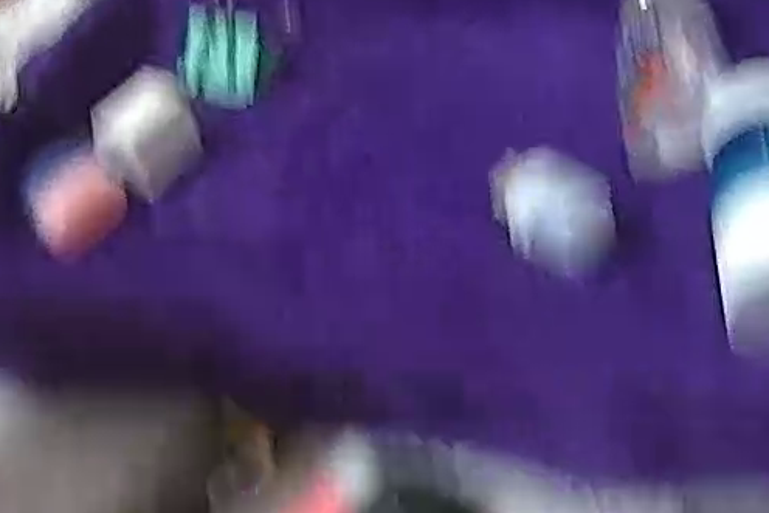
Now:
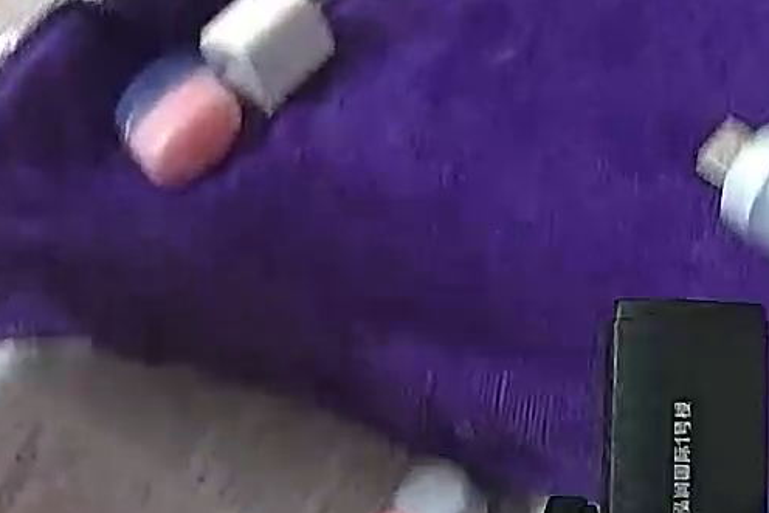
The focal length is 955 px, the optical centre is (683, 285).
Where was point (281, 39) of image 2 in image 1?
[160, 134]
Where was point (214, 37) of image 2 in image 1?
[105, 138]
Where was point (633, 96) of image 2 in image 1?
[443, 165]
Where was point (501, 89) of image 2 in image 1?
[339, 166]
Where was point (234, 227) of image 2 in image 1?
[127, 280]
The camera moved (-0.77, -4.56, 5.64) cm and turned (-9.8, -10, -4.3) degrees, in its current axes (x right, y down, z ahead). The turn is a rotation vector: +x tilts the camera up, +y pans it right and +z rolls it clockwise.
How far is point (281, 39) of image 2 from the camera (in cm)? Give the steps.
Match in image 1: (160, 134)
Lens distortion: too large to triangulate
Depth ≈ 24.9 cm
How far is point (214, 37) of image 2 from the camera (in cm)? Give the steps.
Match in image 1: (105, 138)
Lens distortion: too large to triangulate
Depth ≈ 24.7 cm
